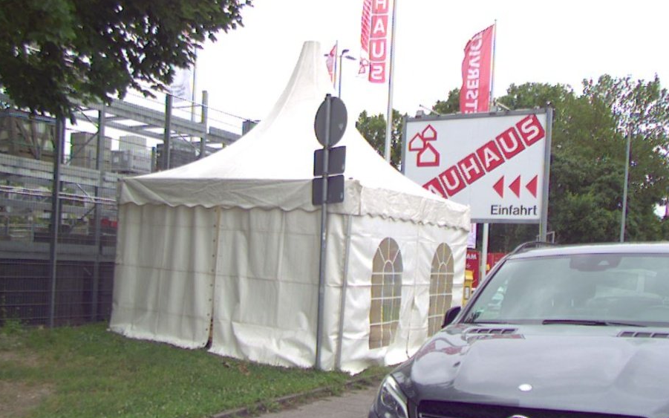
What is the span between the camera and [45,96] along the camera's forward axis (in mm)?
6934

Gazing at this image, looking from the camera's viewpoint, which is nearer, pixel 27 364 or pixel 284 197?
pixel 27 364

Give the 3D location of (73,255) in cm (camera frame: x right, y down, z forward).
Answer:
(-429, 73, 1190)

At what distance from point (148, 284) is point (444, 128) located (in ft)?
41.2

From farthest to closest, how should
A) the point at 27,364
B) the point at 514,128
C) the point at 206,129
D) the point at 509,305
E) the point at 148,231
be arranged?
the point at 514,128
the point at 206,129
the point at 148,231
the point at 27,364
the point at 509,305

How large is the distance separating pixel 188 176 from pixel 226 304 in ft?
6.14

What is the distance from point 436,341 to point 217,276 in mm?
6139

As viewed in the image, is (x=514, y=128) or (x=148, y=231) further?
(x=514, y=128)

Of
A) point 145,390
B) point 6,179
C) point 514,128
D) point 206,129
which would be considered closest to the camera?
point 145,390

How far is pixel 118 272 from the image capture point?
429 inches

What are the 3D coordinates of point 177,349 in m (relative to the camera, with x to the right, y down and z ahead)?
(-2.08, 1.79, 9.55)

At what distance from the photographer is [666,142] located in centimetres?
6335

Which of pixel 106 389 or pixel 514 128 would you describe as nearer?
pixel 106 389

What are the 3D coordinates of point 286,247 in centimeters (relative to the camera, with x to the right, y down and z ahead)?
(-62, 48, 951)

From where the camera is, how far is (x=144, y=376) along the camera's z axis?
24.9 feet

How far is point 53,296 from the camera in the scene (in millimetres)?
11849

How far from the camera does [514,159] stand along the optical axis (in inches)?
799

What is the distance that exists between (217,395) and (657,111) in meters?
66.6

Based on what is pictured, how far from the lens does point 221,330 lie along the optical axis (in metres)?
9.84

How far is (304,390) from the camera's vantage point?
300 inches

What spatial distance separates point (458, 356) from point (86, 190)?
30.8 ft

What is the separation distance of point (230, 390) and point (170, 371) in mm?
931

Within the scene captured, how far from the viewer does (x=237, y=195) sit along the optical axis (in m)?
9.93
